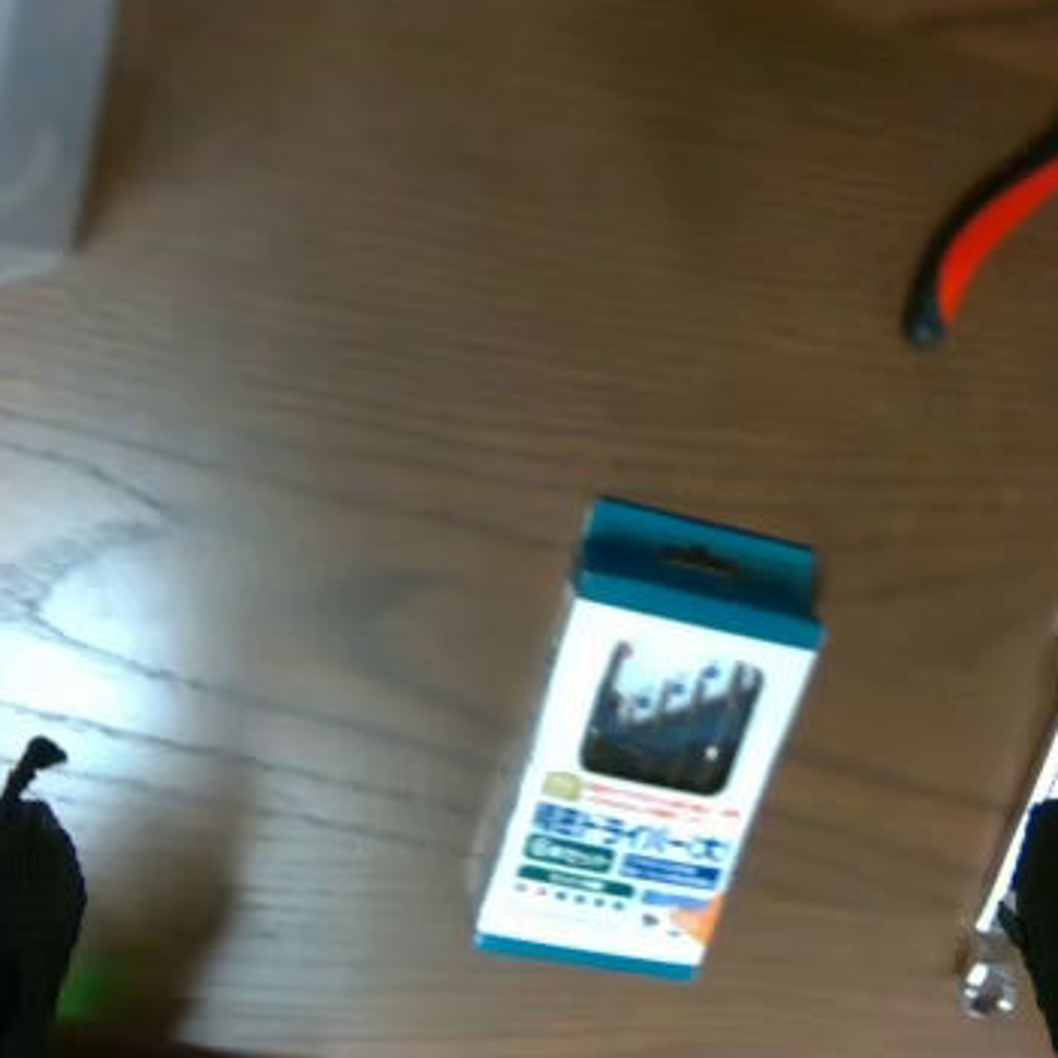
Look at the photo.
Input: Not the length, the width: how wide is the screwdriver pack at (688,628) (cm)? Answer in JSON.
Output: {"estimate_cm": 7.5}
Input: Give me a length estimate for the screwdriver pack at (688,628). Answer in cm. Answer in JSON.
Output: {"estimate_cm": 14.6}
